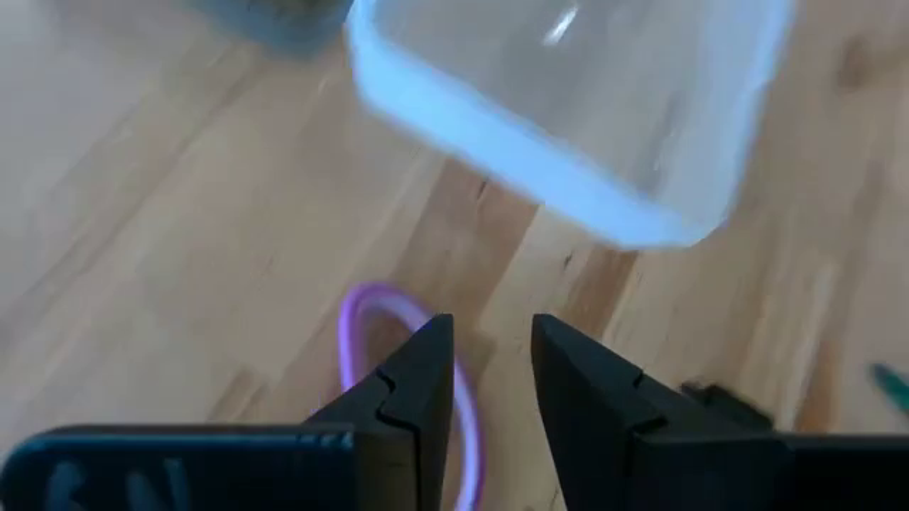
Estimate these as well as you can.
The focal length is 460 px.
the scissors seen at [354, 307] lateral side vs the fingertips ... Left
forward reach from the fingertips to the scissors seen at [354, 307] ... 1.4 inches
